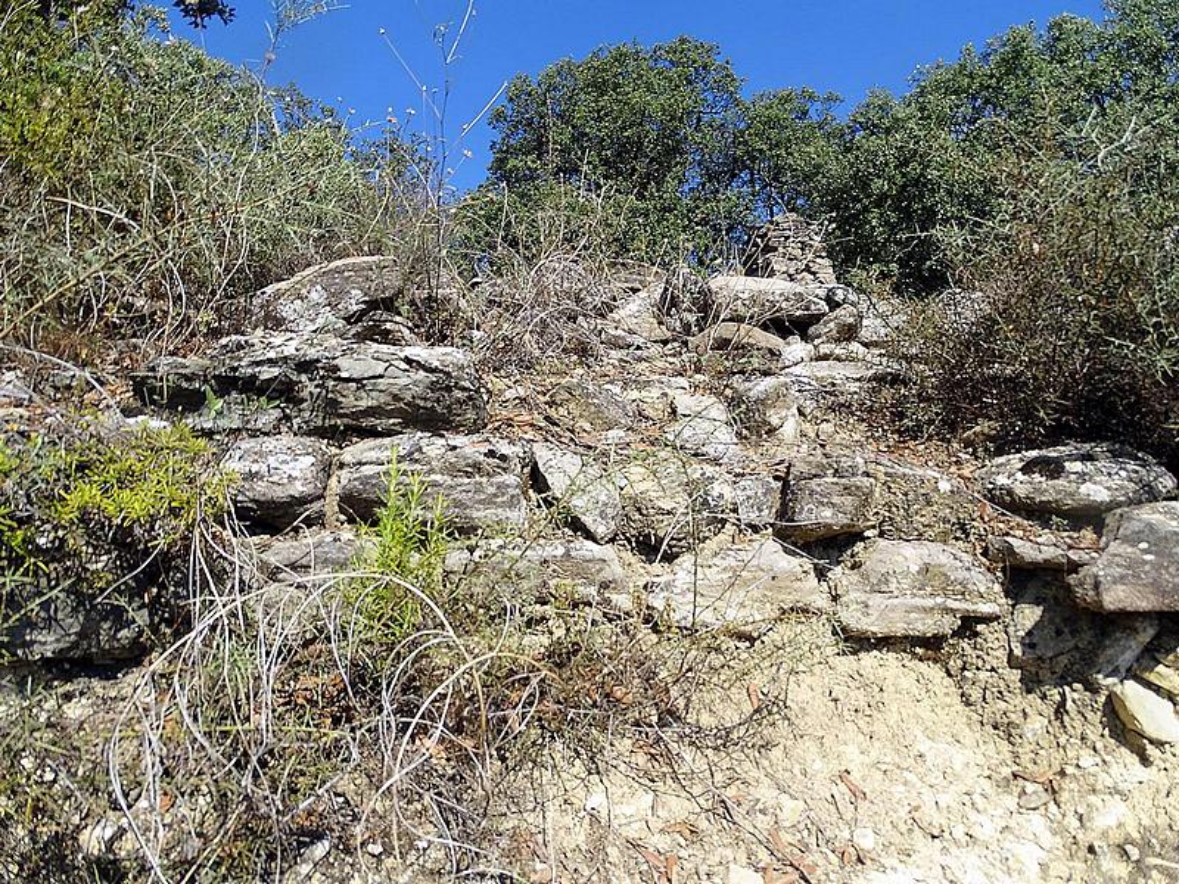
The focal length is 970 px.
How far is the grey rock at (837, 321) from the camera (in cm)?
438.7
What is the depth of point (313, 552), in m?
2.721
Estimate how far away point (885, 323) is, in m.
4.297
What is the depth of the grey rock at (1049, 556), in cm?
288.9
